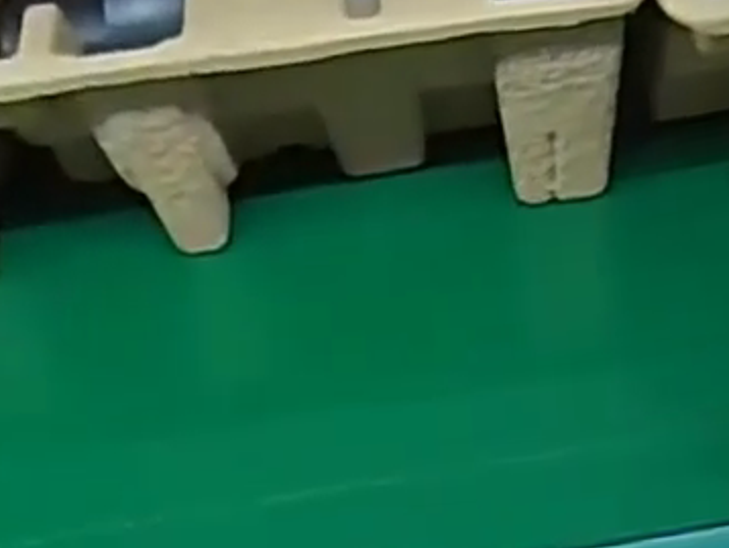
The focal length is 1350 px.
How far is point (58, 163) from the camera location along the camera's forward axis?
20.24 inches

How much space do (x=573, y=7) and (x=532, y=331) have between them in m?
0.155

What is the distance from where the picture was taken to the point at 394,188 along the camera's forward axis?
0.509m

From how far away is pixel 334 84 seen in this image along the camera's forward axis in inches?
18.74

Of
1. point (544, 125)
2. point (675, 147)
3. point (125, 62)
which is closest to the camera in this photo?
point (125, 62)

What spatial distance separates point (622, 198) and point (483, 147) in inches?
2.19

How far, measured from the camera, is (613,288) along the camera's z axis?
51.1cm

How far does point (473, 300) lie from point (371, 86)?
96 mm

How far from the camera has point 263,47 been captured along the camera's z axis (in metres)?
0.402

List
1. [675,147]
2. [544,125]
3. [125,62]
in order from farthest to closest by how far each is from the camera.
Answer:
1. [675,147]
2. [544,125]
3. [125,62]

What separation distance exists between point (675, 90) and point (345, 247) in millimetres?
137

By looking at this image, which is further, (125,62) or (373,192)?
(373,192)

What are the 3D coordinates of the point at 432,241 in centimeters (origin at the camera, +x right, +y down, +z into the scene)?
(2.6, -1.2, 51.5)

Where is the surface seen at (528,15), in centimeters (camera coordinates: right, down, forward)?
(5.0, -7.8, 40.5)

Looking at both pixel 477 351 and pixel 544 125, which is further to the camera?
pixel 477 351

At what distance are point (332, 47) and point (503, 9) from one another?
0.053 meters

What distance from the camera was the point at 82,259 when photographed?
0.515 meters

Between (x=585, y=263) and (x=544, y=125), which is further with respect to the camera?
(x=585, y=263)

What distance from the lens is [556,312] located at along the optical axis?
51.5 cm

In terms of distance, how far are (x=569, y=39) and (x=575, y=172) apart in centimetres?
7.0

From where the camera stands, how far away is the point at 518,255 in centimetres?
51.3

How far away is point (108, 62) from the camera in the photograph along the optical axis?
40.3 cm

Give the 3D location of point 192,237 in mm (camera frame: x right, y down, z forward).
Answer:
(-61, -13, 488)
